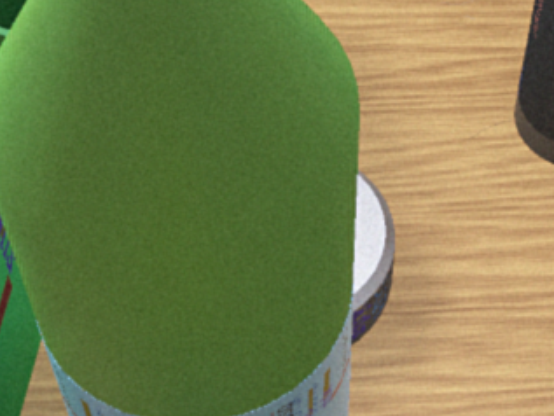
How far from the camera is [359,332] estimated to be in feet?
1.806

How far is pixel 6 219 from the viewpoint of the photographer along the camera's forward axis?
329 mm

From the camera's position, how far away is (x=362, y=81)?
0.633 meters

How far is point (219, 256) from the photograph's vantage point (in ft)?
1.012

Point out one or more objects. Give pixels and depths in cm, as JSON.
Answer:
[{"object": "bottle", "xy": [184, 205], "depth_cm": 30.1}]

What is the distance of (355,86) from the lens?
1.093ft
